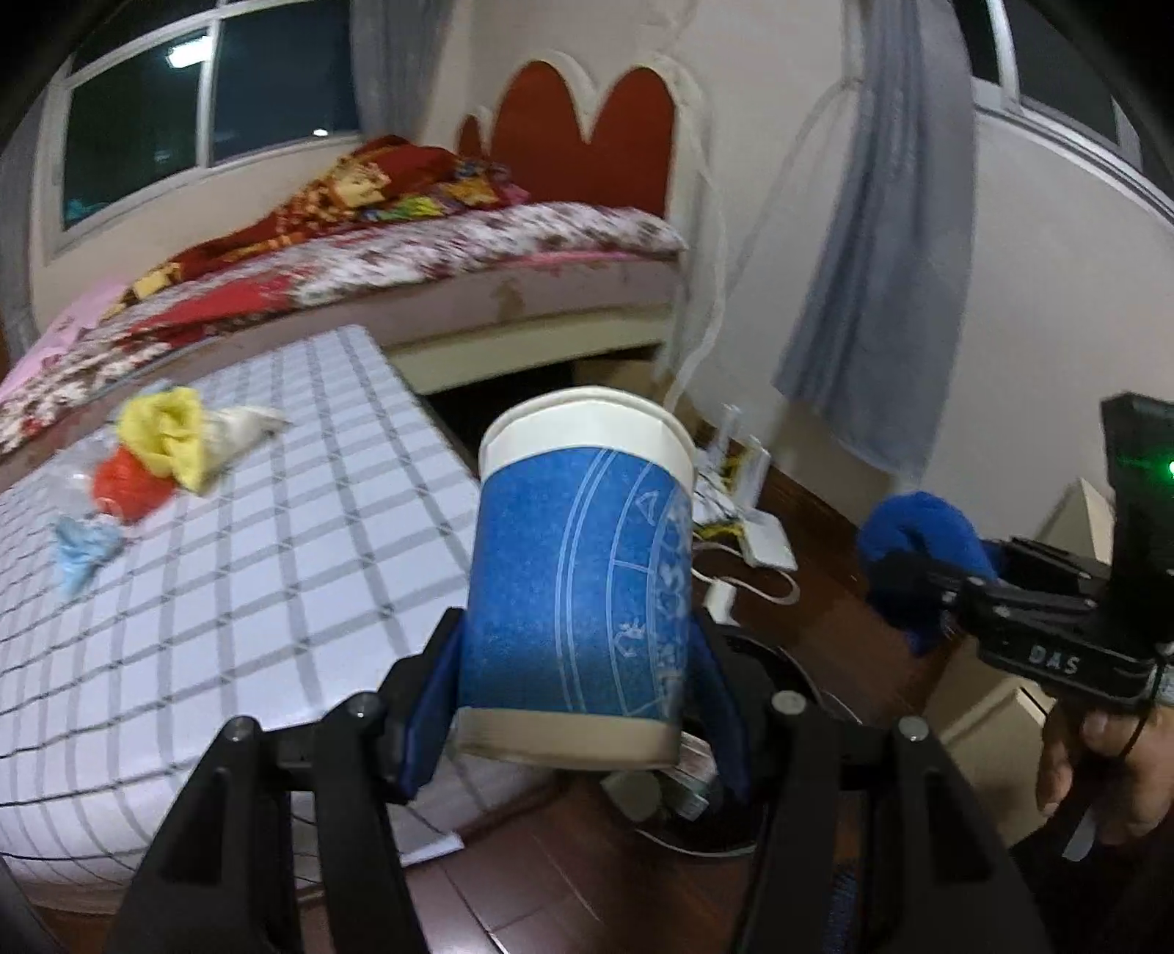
Side to side, the width of the blue cup is about 51 mm.
The white checked cloth sits 196 mm from the camera.
